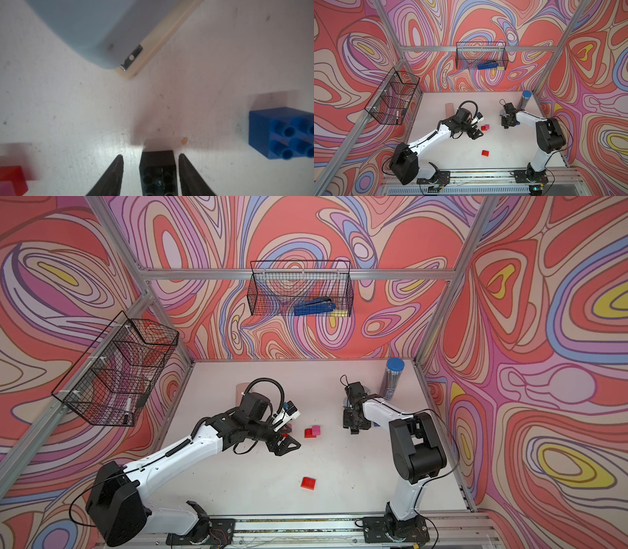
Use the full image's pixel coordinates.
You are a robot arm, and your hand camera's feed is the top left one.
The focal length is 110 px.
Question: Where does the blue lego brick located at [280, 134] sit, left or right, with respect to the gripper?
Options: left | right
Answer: right

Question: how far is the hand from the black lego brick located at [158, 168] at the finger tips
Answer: 0.8 centimetres

